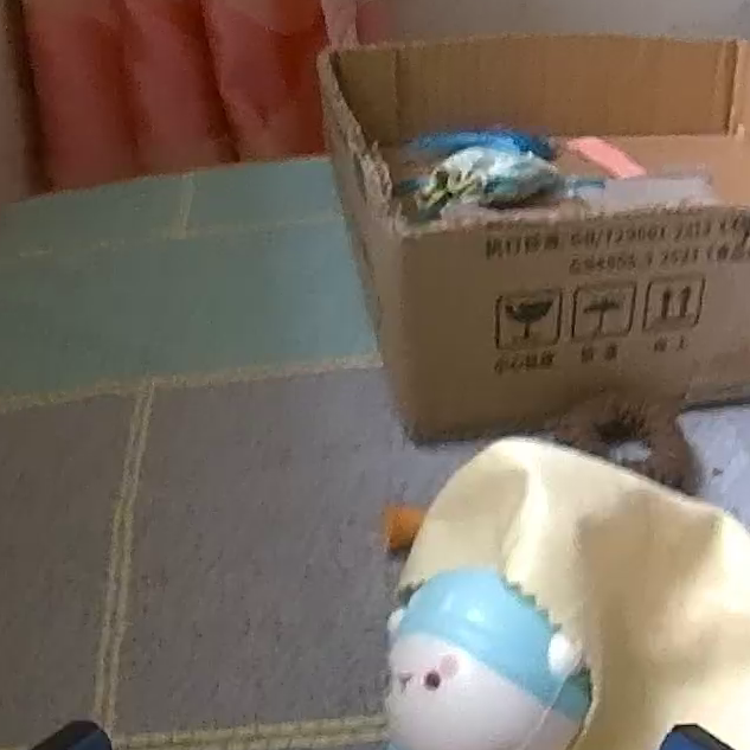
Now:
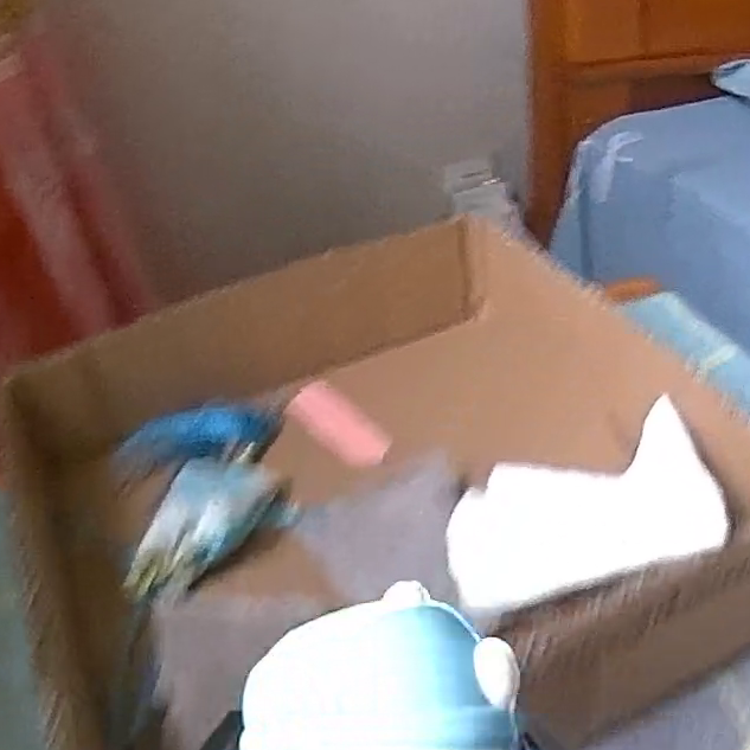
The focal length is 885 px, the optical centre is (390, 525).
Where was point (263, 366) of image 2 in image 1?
[547, 113]
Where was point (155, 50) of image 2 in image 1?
out of view
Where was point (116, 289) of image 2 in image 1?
hidden
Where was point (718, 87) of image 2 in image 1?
out of view
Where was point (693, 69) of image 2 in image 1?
out of view
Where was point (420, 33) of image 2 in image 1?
out of view
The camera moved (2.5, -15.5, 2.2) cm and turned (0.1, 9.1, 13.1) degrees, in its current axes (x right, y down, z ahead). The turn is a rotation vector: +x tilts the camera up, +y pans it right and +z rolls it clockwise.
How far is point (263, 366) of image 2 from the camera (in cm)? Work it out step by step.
Match in image 1: (547, 113)
Lens distortion: too large to triangulate
Depth: about 42.9 cm
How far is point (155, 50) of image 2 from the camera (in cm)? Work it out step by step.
Match in image 1: out of view, so can't triangulate
Depth: about 90.6 cm
